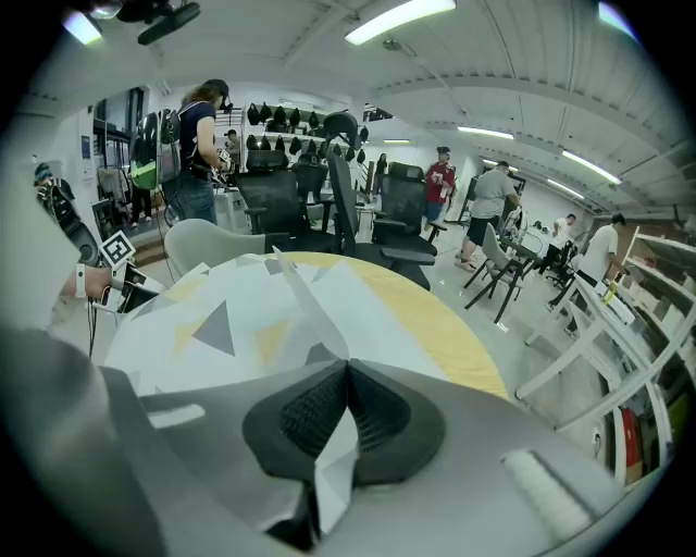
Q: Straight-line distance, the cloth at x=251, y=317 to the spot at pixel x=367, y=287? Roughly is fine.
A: 204 mm
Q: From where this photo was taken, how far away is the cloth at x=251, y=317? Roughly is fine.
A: 225 mm
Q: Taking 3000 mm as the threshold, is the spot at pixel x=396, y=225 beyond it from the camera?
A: no
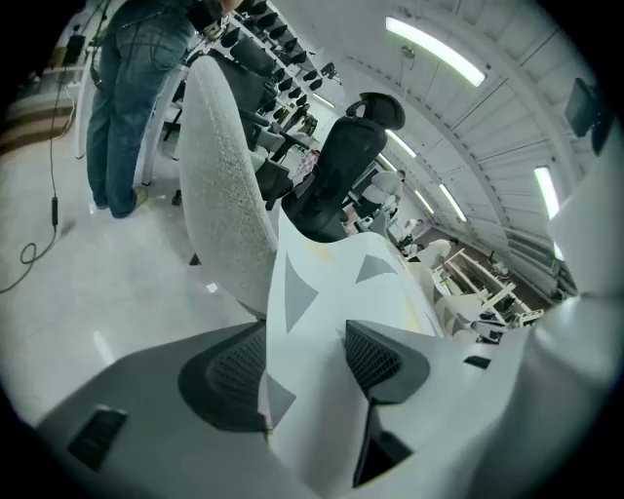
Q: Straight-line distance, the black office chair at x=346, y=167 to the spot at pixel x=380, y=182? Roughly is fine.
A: 2175 mm
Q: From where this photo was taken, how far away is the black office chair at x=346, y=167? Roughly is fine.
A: 605 mm
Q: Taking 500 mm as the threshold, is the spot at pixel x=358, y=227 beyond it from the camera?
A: yes
